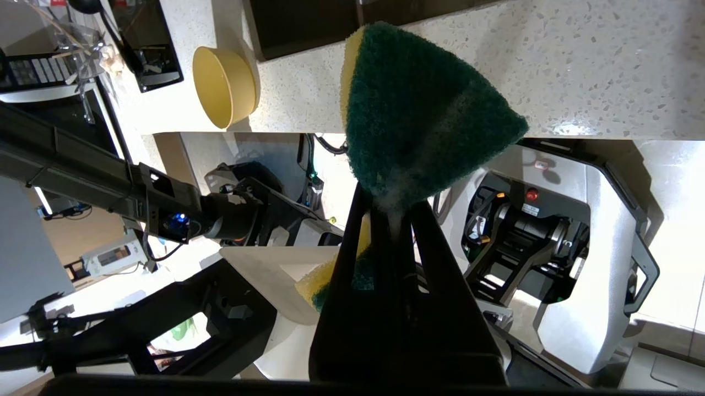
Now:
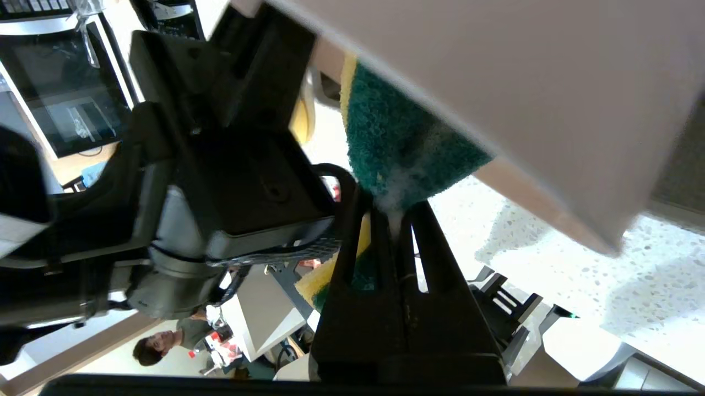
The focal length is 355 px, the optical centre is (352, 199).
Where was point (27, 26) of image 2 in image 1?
[35, 94]
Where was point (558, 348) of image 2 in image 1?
[556, 340]
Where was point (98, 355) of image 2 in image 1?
out of view
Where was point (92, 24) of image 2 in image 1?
[91, 91]
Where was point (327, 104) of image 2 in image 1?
[265, 61]
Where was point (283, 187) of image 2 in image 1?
out of view
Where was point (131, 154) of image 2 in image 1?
moved
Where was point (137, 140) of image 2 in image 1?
moved
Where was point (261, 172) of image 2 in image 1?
out of view
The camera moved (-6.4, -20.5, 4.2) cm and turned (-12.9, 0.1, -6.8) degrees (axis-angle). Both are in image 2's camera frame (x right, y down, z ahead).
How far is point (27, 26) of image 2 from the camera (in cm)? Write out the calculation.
In image 1: (35, 94)
Lens distortion: small
Without the rotation = (35, 94) rotated by (12.9, -0.1, 6.8) degrees = (19, -44)
Shift in y = -44 - 26 = -70 px
Pixels from centre = -44 - 199 = -243 px
Depth = (focal length * move down - pixels from centre * move ahead) / shift = (355 * (-20.5) - (-243) * 4.2) / (-70) = (-7277.5 - (-1020.6)) / (-70) = -6256.9 / (-70) = 89.4 cm
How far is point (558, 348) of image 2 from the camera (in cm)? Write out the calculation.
In image 1: (556, 340)
Lens distortion: small
Without the rotation = (556, 340) rotated by (12.9, -0.1, 6.8) degrees = (529, 275)
Shift in y = 275 - 348 = -73 px
Pixels from centre = 275 - 199 = 76 px
Depth = (focal length * move down - pixels from centre * move ahead) / shift = (355 * (-20.5) - 76 * 4.2) / (-73) = (-7277.5 - 319.2) / (-73) = -7596.7 / (-73) = 104.1 cm
